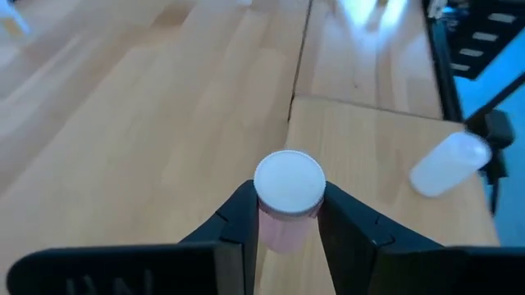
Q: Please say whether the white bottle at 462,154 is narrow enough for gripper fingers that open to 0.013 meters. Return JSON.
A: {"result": false}
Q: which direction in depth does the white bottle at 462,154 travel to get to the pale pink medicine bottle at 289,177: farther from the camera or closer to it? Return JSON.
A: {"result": "closer"}
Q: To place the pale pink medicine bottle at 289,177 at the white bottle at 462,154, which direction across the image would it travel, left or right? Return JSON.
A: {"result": "right"}
